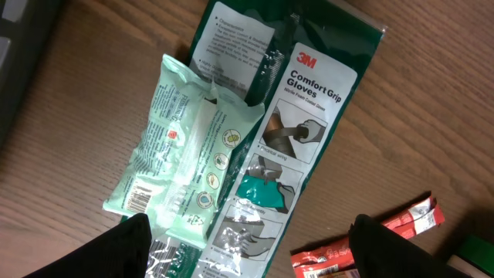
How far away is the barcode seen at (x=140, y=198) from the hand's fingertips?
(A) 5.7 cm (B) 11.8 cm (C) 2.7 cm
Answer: (B) 11.8 cm
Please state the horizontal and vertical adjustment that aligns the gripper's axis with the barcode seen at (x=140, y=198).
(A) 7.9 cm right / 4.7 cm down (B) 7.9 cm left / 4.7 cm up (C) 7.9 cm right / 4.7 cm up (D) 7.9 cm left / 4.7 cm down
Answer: (D) 7.9 cm left / 4.7 cm down
